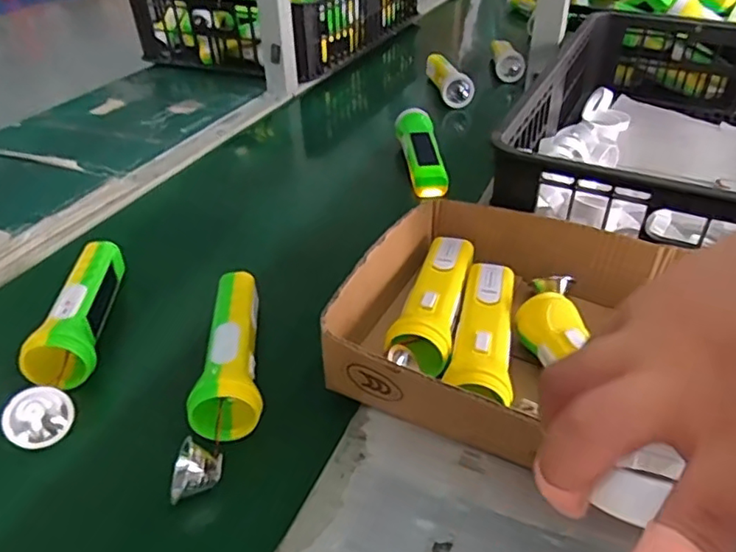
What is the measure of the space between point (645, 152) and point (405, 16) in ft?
2.59

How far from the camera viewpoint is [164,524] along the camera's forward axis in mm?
411

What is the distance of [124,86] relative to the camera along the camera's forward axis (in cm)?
105.1

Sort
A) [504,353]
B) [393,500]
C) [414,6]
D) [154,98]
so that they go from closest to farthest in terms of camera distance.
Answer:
1. [393,500]
2. [504,353]
3. [154,98]
4. [414,6]

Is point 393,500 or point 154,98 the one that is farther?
point 154,98

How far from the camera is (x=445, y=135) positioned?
101.7cm

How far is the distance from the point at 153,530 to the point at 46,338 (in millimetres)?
170

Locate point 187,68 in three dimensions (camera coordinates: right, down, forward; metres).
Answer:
(-0.329, -0.380, 1.105)

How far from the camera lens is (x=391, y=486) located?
40.2 centimetres

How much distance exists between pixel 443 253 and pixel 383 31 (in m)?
0.89

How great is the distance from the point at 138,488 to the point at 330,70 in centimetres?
85.6

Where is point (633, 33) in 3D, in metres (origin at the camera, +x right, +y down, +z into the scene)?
(0.419, -0.383, 0.907)

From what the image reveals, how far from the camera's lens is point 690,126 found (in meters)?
0.85

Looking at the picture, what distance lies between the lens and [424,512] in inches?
15.16

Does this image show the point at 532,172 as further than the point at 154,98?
No

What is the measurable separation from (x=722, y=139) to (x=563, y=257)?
1.523ft

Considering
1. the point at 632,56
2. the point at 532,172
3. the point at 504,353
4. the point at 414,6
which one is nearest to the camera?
the point at 504,353

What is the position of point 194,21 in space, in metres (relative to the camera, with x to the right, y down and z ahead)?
(-0.306, -0.450, 1.068)

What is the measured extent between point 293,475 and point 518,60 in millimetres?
850

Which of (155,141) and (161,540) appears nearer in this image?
(161,540)

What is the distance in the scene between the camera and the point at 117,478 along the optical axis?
1.391 ft

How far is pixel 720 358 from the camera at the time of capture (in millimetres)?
171

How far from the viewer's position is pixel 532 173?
51.5cm
